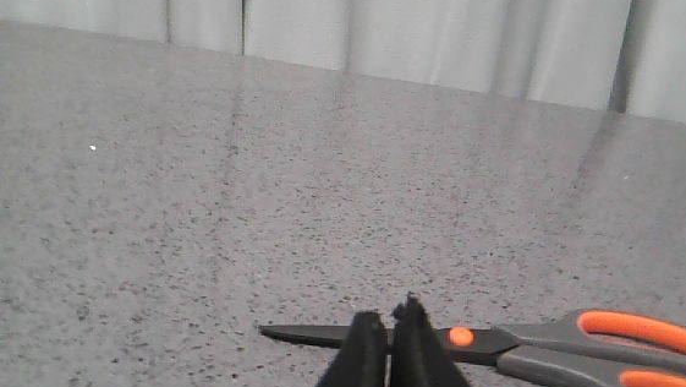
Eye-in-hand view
Input: Looking at the gripper, is the scissors at (673, 361) off to its left or its right?
Output: right
Input: How much reach is still needed along the approach axis to get level with the scissors at (673, 361)? Use millimeters. Leave out the unit.
Output: 115
